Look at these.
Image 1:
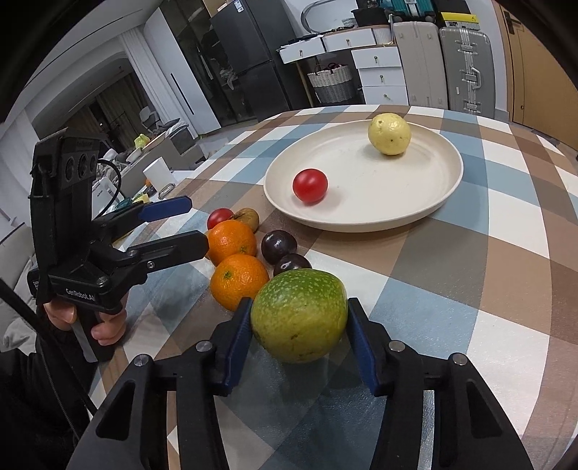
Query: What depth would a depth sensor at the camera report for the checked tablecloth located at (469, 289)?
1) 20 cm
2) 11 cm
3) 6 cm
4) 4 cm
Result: 2
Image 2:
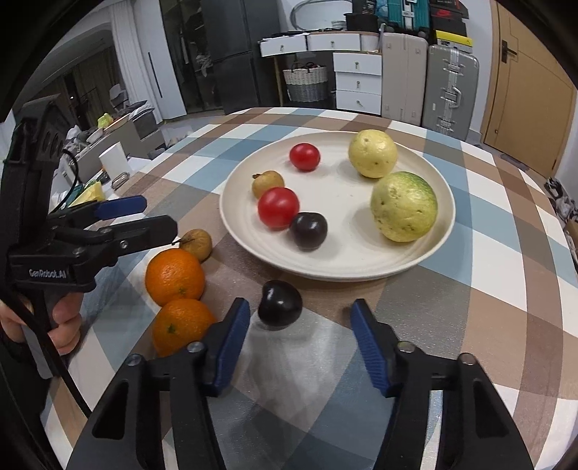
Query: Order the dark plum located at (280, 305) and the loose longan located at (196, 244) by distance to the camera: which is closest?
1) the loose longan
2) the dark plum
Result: 2
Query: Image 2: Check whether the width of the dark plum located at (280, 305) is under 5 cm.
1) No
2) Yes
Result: 2
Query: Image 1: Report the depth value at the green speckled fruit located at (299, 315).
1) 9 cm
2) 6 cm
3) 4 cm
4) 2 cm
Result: 1
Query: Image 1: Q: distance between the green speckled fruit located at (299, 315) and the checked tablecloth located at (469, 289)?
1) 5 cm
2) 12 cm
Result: 2
